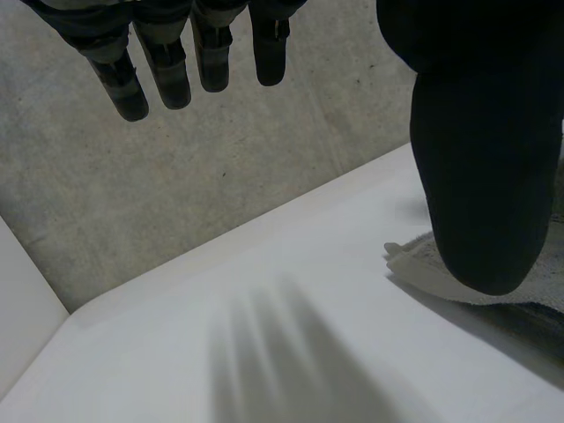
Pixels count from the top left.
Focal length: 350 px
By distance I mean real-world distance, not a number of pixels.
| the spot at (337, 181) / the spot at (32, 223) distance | 54 centimeters |
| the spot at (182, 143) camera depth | 61 centimeters |
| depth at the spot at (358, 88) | 66 centimeters |
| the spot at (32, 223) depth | 58 centimeters |
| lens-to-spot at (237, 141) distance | 63 centimeters |
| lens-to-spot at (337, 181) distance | 65 centimeters |
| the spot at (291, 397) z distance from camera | 21 centimeters |
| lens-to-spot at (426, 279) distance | 23 centimeters |
